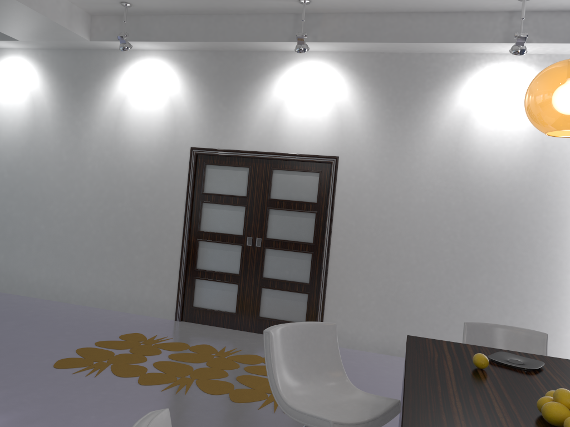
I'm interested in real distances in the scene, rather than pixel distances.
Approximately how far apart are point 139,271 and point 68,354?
176cm

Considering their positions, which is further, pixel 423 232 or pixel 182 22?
pixel 182 22

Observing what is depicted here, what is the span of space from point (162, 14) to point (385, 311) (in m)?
4.11

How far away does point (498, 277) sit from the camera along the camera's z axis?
4.95m

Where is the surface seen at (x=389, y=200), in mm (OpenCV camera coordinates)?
(1112, -133, 5230)

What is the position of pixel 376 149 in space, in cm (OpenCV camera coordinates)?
(98, -68, 527)

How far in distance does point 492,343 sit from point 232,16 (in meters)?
4.17

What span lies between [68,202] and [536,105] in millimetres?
5658

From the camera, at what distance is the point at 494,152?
16.3 ft

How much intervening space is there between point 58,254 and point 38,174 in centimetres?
106

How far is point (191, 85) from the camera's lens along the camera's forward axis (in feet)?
19.1

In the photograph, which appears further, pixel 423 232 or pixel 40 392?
pixel 423 232

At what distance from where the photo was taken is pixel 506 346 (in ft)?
10.6

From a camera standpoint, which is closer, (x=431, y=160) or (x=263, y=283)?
(x=431, y=160)

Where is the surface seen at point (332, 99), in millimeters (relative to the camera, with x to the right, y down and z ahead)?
(521, -1246, 5404)

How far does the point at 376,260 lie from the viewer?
17.2 feet

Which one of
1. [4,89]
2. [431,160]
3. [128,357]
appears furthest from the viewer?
[4,89]

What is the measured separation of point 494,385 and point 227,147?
13.8ft

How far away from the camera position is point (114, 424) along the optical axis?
3069 millimetres

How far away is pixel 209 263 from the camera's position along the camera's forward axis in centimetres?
578

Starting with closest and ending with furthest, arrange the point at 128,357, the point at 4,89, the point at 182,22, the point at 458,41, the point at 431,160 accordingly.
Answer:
the point at 128,357
the point at 458,41
the point at 431,160
the point at 182,22
the point at 4,89

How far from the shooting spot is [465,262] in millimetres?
5032

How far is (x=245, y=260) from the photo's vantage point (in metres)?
5.65
